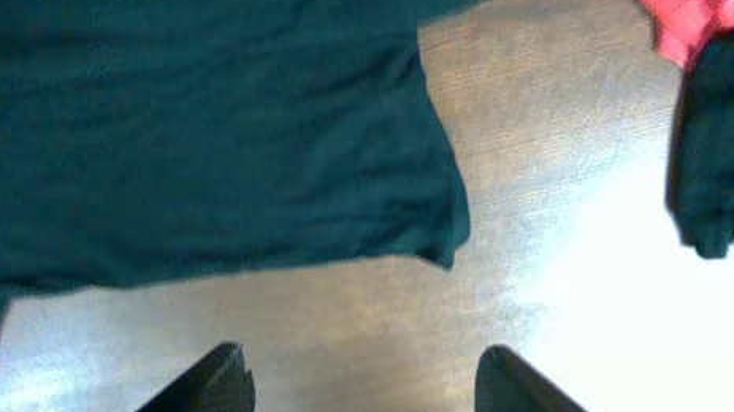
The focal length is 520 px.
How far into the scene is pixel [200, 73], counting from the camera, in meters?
0.339 meters
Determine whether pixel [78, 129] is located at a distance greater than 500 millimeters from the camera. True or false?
false
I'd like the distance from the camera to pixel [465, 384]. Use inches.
14.9 inches
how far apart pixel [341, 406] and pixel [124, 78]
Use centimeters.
28.1 centimeters
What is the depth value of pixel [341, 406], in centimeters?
38.9 centimeters
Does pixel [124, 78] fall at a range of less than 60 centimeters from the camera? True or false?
true
